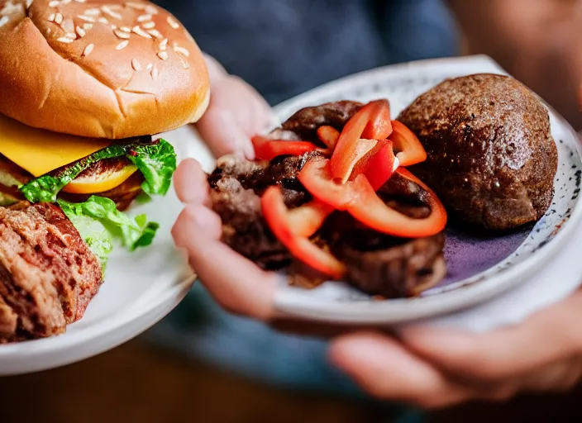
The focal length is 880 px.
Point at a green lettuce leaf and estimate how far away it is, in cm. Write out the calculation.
Location: (139, 155)
Endpoints: (20, 188), (175, 157)
Apparent span = √((175 - 20)² + (188 - 157)²) = 158 px
True span ≈ 9.1 cm
Distance = focal length × true span / apparent span = 880 × 9.1 / 158 = 50.7 cm
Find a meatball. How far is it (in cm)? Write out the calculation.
Location: (485, 149)
Endpoints: (441, 83), (535, 219)
Apparent span = √((535 - 441)² + (219 - 83)²) = 165 px
True span ≈ 7.5 cm
Distance = focal length × true span / apparent span = 880 × 7.5 / 165 = 40.0 cm
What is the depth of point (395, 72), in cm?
50.8
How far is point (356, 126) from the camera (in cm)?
40.3
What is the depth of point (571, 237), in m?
0.39
